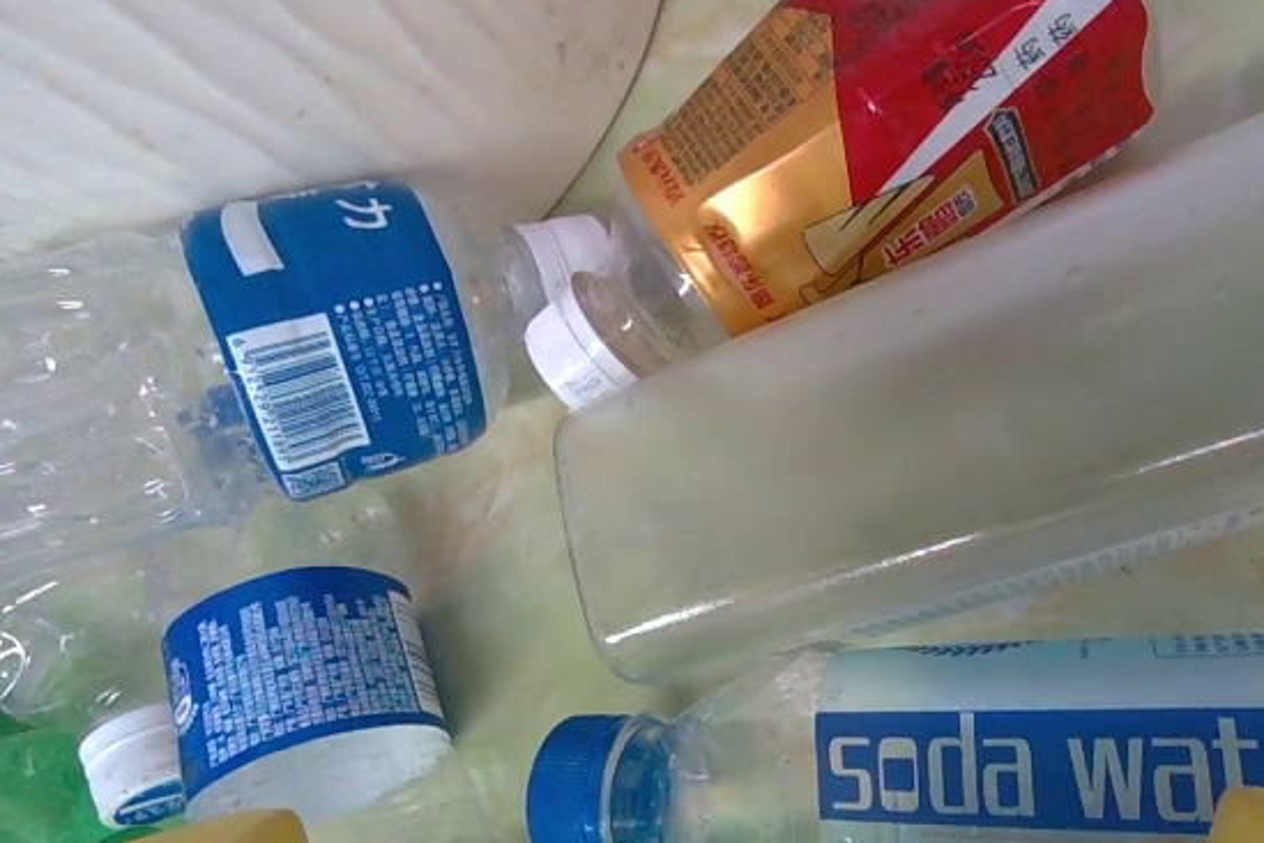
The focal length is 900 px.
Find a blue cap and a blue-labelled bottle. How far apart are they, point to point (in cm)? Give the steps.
Blue cap: at (567, 775), depth: about 17.1 cm
Blue-labelled bottle: at (302, 344), depth: about 17.4 cm
Offset across the image: about 9.8 cm
Depth offset = 17.4 - 17.1 = 0.3 cm
Distance = sqrt(offset across the image^2 + depth offset^2) = sqrt(9.8^2 + 0.3^2) = 9.8 cm
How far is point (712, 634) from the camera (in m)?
0.156
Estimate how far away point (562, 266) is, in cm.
21.0
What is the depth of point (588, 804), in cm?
16.8
